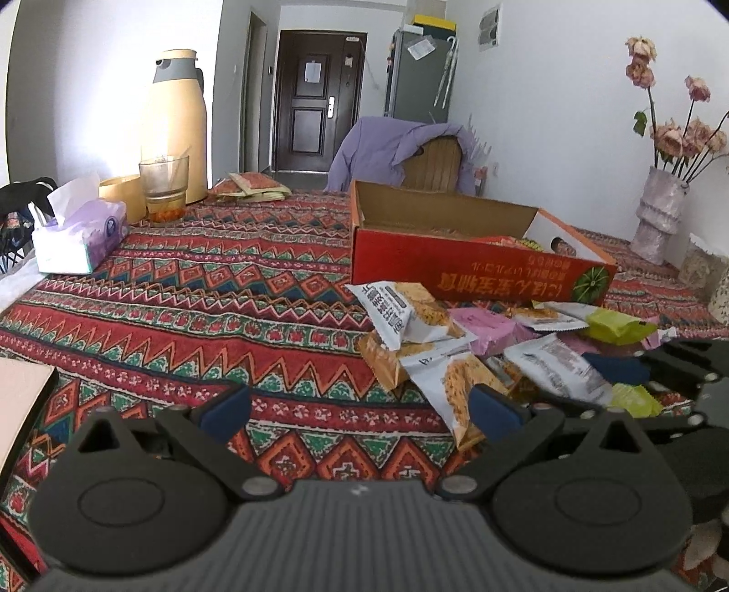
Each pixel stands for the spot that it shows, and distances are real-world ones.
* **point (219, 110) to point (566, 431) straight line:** 3087 mm
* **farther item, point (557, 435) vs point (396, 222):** Point (396, 222)
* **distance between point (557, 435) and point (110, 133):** 3415 mm
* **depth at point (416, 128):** 1172 mm
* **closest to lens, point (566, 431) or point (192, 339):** Point (566, 431)
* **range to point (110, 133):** 2117 mm
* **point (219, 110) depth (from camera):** 2361 mm
